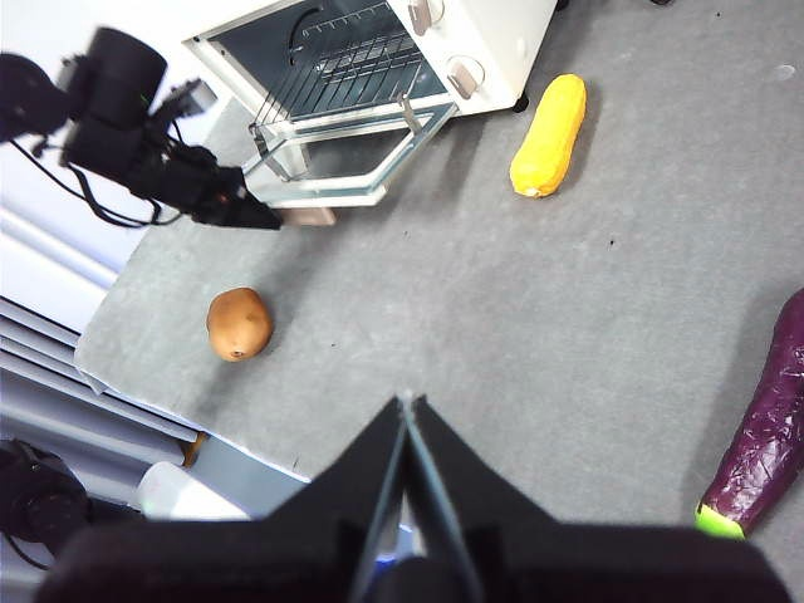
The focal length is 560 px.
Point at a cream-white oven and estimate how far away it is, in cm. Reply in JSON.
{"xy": [491, 38], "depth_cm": 48.9}
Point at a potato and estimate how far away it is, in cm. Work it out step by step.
Position in the image: (239, 323)
Edges: (208, 334), (270, 314)
Size in pixels = sqrt((270 - 208)**2 + (334 - 314)**2) = 65 px
Physical size ~ 6.5 cm
Distance = focal length * physical size / size in pixels = 560 * 6.5 / 65 = 56.0 cm
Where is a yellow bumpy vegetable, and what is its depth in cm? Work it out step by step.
Position in the image: (550, 135)
Edges: (530, 126), (574, 147)
Size in pixels = sqrt((574 - 530)**2 + (147 - 126)**2) = 49 px
Physical size ~ 4.2 cm
Distance = focal length * physical size / size in pixels = 560 * 4.2 / 49 = 48.0 cm
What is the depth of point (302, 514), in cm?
7.9
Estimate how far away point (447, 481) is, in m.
0.090
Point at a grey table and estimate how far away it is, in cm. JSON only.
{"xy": [503, 290], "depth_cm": 47.5}
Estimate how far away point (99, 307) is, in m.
0.871
